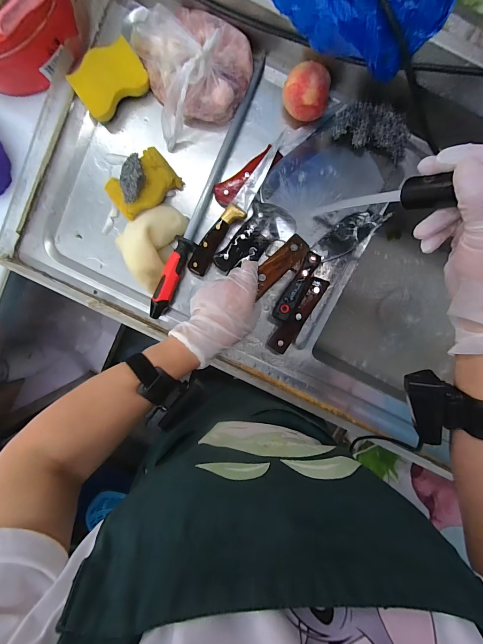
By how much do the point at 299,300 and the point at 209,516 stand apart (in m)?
0.35

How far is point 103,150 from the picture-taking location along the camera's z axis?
19.54 inches

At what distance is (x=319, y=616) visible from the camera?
0.16 metres

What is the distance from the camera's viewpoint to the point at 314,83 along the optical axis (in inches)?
16.41

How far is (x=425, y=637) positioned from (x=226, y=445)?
0.16 metres

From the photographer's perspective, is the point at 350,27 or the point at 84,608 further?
the point at 350,27

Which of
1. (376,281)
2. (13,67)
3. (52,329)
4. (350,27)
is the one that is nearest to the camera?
(350,27)

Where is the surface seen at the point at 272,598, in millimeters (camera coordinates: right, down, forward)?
(15, 139, 153)

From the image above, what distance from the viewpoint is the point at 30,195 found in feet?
1.60

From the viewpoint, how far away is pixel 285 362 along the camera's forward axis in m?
0.53

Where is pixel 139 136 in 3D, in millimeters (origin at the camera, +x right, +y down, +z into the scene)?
(-168, -306, 499)

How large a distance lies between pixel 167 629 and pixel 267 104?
1.967ft

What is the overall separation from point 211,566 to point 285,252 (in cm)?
36.5

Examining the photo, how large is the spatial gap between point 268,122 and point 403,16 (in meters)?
0.20

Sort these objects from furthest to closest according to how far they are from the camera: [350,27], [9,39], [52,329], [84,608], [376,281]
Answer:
[52,329]
[376,281]
[9,39]
[350,27]
[84,608]

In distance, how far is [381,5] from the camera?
34.4 centimetres

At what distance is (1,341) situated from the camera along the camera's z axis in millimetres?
1005

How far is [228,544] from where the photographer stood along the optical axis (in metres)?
0.17

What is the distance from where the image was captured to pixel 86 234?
1.695ft

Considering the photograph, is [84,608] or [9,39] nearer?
[84,608]

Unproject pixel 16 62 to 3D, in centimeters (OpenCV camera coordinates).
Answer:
(-31.7, -36.6, 42.6)

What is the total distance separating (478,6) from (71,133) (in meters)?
0.73

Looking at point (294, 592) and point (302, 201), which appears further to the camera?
point (302, 201)
